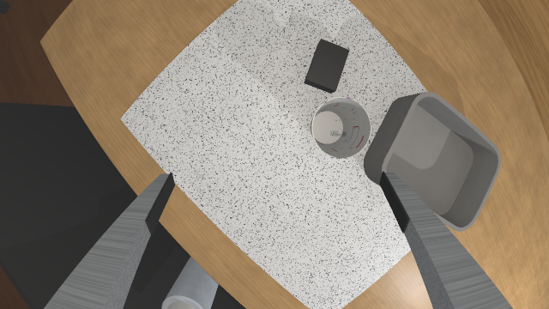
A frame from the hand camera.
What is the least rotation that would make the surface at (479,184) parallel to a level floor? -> 90 deg.
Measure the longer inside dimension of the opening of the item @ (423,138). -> 20.0 centimetres.
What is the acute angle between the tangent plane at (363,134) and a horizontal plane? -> 83 deg.
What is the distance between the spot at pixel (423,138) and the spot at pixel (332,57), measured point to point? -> 20.6 centimetres.
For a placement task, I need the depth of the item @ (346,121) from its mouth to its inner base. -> 9.2 centimetres.
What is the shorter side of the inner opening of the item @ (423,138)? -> 14.3 centimetres.
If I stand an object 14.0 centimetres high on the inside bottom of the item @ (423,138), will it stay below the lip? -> No.
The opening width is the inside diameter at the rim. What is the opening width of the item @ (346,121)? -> 7.3 centimetres.
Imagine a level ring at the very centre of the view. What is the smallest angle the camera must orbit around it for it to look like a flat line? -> 84 deg.
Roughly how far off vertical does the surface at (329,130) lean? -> 90 deg.
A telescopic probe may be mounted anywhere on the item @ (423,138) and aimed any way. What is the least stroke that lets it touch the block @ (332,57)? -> 9.6 centimetres.
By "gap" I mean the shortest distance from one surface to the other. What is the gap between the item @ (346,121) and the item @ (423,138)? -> 4.0 centimetres.
